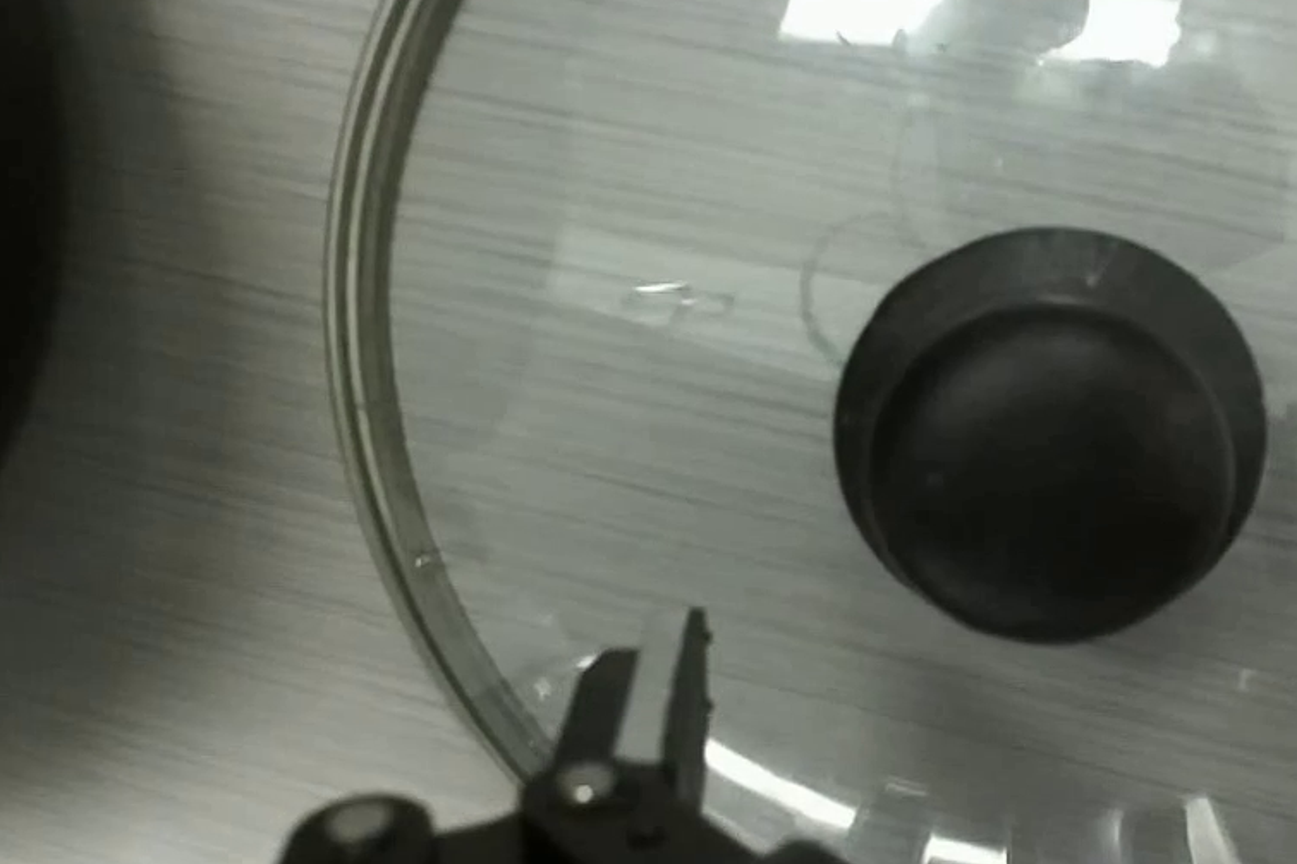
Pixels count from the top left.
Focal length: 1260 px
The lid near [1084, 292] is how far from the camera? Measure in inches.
6.2 inches
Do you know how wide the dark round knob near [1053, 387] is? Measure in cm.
5.5 centimeters
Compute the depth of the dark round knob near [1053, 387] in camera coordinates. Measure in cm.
15.3 centimeters
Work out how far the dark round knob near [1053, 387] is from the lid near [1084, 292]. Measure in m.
0.013 meters
